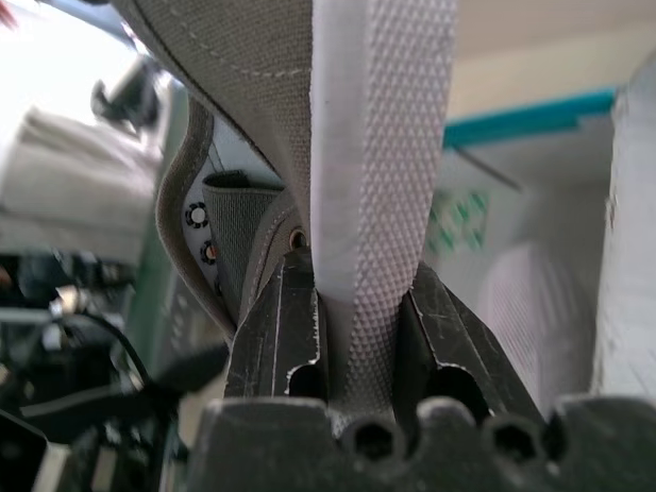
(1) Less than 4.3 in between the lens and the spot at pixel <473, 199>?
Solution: No.
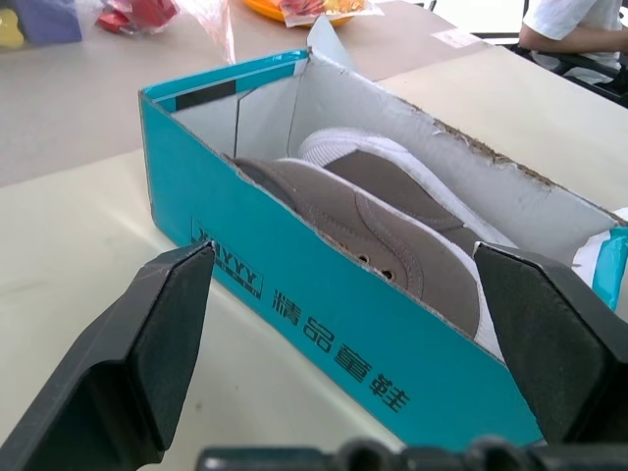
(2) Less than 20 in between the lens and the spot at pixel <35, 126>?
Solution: Yes.
